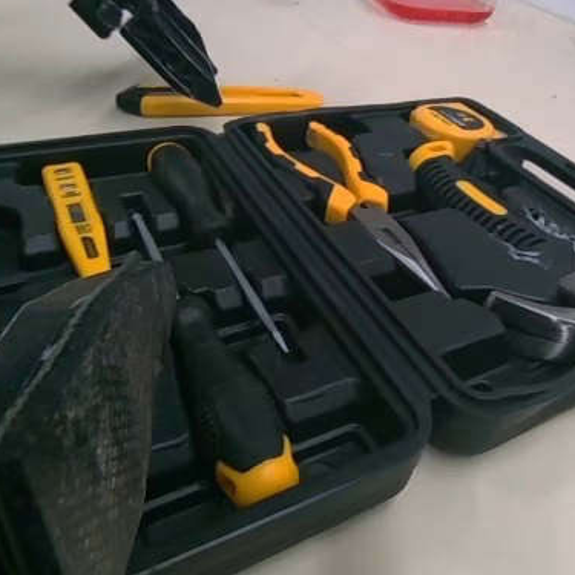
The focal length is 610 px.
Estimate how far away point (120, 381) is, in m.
0.074
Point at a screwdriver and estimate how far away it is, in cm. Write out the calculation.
Pixel: (236, 422)
Edge pixels: (190, 412), (261, 382)
Span in pixels = √((261 − 190)² + (412 − 382)²) = 77 px
Real span ≈ 2.3 cm
Depth = focal length × real span ÷ span in pixels = 610 × 2.3 ÷ 77 = 18.2 cm
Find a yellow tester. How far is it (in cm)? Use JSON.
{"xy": [80, 224], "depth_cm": 26.2}
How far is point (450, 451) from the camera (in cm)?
20.7
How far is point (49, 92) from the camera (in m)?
0.412
